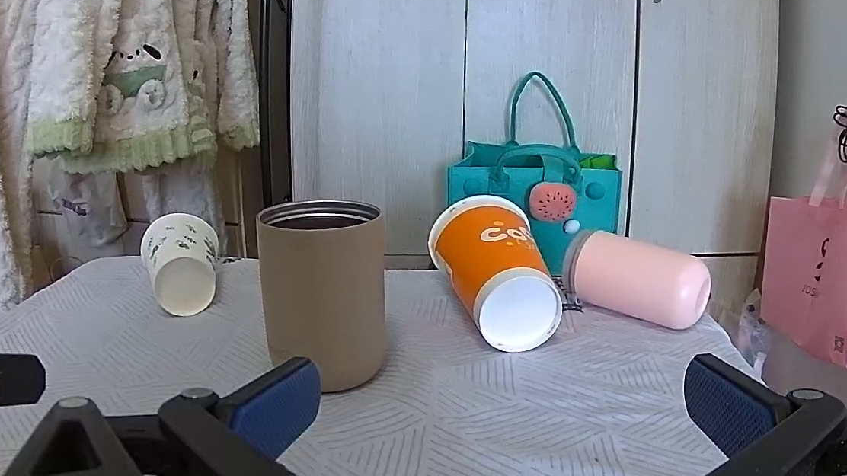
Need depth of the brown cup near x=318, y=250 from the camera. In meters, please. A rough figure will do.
Approx. 0.29 m
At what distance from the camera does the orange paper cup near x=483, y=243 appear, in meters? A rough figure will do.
Approx. 0.42 m
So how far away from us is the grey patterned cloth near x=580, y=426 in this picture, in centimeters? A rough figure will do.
Approx. 30 cm
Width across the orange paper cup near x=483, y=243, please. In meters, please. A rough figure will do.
Approx. 0.07 m
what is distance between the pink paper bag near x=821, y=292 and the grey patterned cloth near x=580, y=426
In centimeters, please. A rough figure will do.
Approx. 77 cm
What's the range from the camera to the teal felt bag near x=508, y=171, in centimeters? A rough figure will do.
Approx. 95 cm
